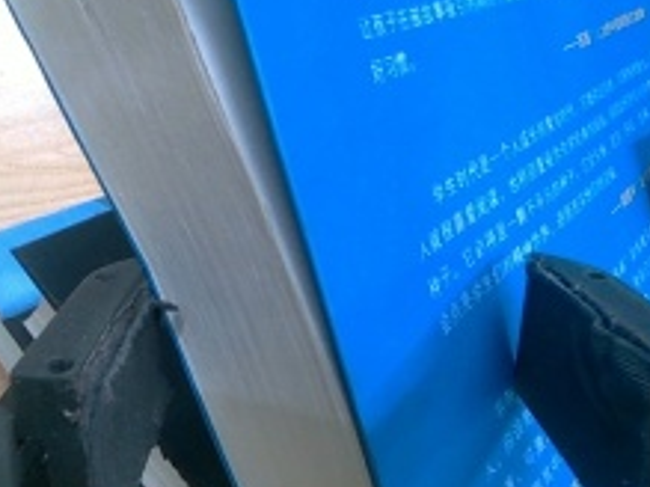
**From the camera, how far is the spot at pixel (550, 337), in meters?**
0.088 m.

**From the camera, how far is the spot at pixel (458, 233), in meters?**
0.098 m.

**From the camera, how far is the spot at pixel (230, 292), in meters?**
0.077 m.

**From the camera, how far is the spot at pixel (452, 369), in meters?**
0.087 m.

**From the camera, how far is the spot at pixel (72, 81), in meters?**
0.092 m.

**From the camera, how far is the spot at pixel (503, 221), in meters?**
0.108 m.

